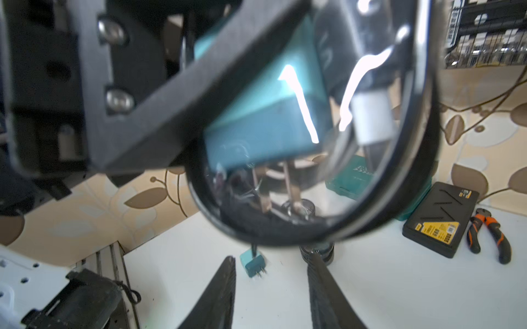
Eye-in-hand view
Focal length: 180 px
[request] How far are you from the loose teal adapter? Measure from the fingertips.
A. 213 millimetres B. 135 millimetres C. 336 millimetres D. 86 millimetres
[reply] C.
